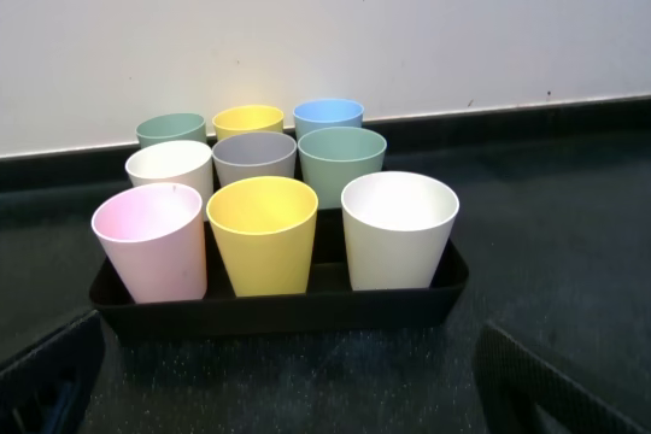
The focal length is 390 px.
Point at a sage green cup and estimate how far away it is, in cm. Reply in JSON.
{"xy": [341, 150], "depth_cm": 37.1}
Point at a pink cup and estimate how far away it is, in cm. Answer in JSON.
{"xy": [146, 222], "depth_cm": 31.2}
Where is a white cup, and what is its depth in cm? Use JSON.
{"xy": [400, 205], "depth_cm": 28.8}
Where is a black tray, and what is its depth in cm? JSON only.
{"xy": [333, 308], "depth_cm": 26.7}
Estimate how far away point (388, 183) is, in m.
0.29
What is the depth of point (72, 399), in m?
0.09
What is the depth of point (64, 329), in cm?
8.4
